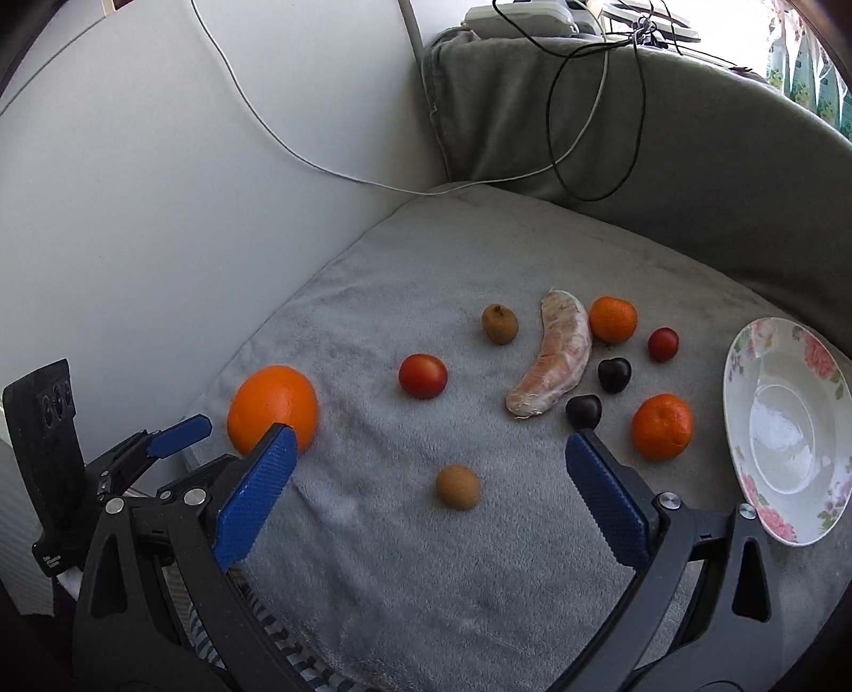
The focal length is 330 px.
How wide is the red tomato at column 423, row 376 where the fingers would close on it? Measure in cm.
approximately 3.4cm
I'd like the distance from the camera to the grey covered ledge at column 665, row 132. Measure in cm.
approximately 19.6cm
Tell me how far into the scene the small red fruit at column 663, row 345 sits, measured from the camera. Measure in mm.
approximately 190mm
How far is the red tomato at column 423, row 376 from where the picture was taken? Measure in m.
approximately 0.217m
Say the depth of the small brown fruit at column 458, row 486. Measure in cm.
approximately 16.9cm
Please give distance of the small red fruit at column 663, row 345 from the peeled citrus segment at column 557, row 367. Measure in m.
approximately 0.086m
